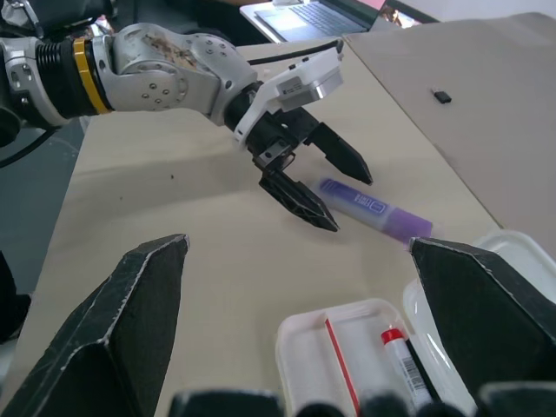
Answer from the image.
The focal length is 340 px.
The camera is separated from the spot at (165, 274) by 8.2cm.
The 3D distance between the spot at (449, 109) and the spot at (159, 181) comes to 36.9cm.
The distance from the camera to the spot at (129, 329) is 6.3cm.
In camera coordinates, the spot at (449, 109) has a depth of 44.1cm.
